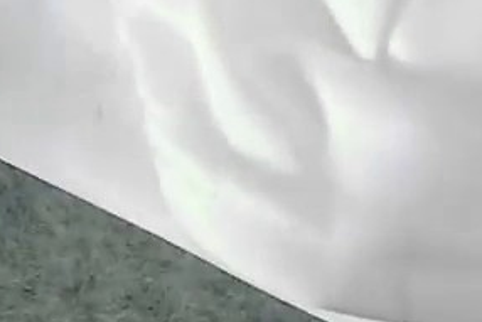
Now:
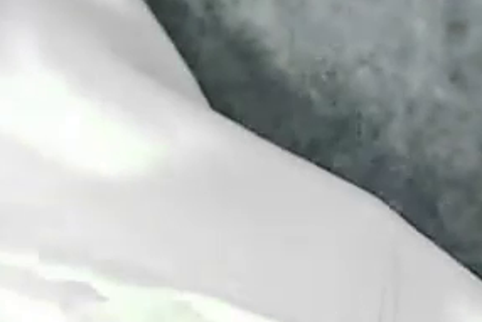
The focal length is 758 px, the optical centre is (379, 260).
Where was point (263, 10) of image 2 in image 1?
out of view
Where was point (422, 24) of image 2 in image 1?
out of view
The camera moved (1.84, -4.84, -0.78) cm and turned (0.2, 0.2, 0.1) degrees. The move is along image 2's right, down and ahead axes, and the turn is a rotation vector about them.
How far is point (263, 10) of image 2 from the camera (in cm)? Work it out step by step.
In image 1: out of view, so can't triangulate
Depth by eye ≈ 12.0 cm
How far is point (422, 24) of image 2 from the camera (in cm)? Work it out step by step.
In image 1: out of view, so can't triangulate
Depth by eye ≈ 11.9 cm
